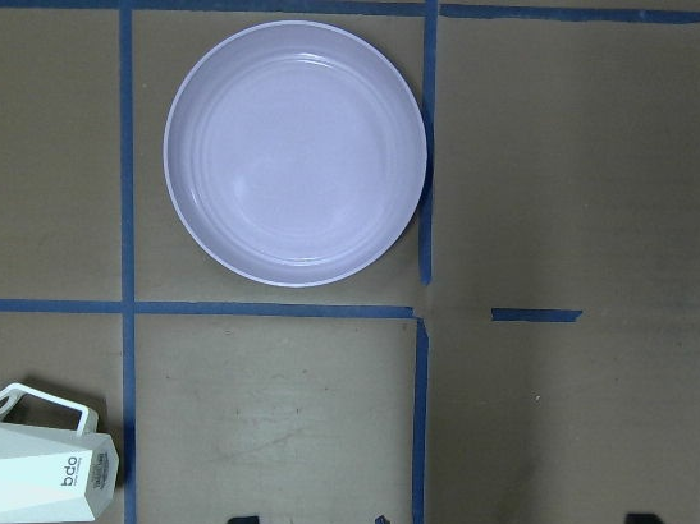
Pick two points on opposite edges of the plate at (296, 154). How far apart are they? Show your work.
True span ≈ 20.0 cm
Edge pixels: (164, 153), (425, 153)
Span in pixels = 425 − 164 = 261 px
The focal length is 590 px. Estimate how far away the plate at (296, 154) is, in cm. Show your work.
Distance from the camera = focal length × true span / span in pixels = 590 × 20.0 / 261 = 45.2 cm
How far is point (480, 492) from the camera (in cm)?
49.9
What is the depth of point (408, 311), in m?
0.487
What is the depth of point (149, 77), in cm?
47.0
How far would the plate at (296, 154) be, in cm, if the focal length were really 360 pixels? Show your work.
Distance from the camera = focal length × true span / span in pixels = 360 × 20.0 / 261 = 27.6 cm
